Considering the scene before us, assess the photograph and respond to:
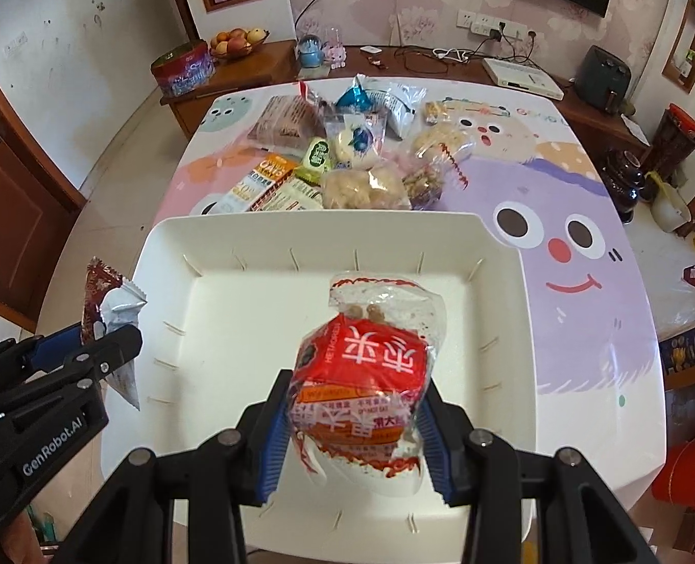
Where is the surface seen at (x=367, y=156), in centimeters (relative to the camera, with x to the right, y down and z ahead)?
(2.3, -14.4, 33.5)

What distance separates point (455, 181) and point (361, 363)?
12.65 inches

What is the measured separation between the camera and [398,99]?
35.9 centimetres

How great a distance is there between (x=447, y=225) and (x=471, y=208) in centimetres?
12.2

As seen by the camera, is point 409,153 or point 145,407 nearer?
point 145,407

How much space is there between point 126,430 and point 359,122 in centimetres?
40.3

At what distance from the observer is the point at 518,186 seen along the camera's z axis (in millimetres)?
345

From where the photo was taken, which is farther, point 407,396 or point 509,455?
point 407,396

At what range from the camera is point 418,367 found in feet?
0.333

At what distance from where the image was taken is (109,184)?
1.493 meters

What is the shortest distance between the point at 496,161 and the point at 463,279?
19.8 centimetres

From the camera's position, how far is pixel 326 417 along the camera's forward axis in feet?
0.309

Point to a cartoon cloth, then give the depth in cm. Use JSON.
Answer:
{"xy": [582, 190], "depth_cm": 33.8}

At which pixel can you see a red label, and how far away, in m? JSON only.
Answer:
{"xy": [363, 374], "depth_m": 0.097}

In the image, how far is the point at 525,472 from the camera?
6.2 cm

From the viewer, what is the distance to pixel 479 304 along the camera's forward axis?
0.274 metres

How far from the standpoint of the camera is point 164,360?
0.260m

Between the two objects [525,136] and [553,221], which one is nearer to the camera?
[553,221]

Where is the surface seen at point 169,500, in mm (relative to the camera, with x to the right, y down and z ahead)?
(-50, 59, 60)
